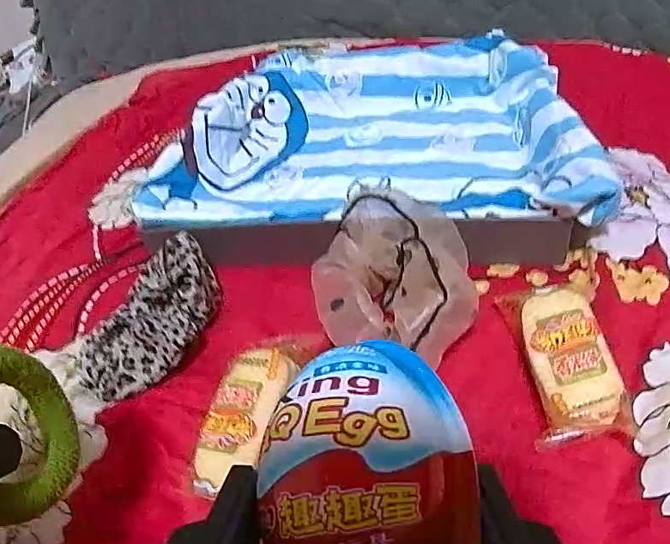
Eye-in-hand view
| camera range to the spot at (223, 250) | 36.5 cm |
| the spot at (471, 42) camera range | 46.0 cm |
| the spot at (507, 252) depth (from camera) | 31.7 cm |
| measured depth of the spot at (179, 259) | 32.8 cm |
| the spot at (201, 222) depth estimate | 35.5 cm |
| front-most of the spot at (184, 23), the spot at (205, 449) | the spot at (205, 449) |
